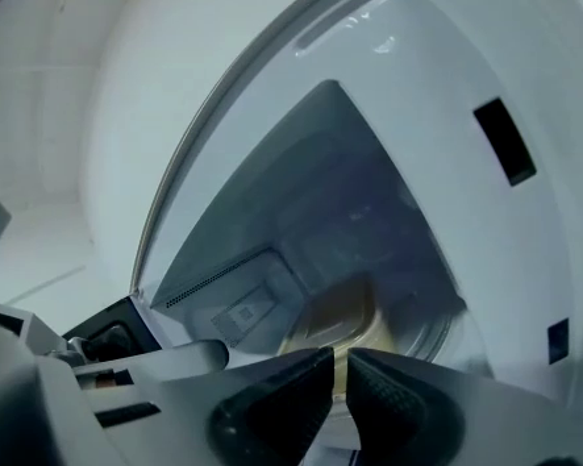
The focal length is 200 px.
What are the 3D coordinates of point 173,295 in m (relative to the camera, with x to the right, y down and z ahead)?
(-0.156, 0.077, 0.241)

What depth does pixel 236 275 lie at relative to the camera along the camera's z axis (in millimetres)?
337

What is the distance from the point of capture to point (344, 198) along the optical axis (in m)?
0.316

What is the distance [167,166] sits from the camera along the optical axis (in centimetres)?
9.9

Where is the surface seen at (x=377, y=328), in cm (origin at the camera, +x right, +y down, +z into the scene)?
(6.5, 7.5, 13.3)

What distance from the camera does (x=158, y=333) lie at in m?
0.211

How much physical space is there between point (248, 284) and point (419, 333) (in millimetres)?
293

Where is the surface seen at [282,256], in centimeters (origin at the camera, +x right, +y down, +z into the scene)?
(-2.0, 4.8, 41.9)

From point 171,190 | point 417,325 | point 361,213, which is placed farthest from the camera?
point 361,213

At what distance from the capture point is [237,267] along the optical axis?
0.340m

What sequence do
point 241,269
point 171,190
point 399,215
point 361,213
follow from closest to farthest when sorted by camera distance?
point 171,190
point 399,215
point 361,213
point 241,269

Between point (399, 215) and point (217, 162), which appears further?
point (399, 215)

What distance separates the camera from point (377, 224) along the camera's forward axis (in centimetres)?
29.8

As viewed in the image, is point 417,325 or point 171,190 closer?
point 171,190

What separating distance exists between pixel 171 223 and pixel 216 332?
0.214 metres

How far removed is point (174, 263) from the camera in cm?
14.8

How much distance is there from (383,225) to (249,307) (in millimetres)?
270

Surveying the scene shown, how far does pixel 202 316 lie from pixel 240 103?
0.897 feet

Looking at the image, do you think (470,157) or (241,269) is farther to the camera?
(241,269)

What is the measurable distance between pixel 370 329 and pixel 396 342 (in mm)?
51

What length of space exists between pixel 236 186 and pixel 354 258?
284 mm

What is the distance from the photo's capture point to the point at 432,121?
4.3 cm

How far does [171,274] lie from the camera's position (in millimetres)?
170
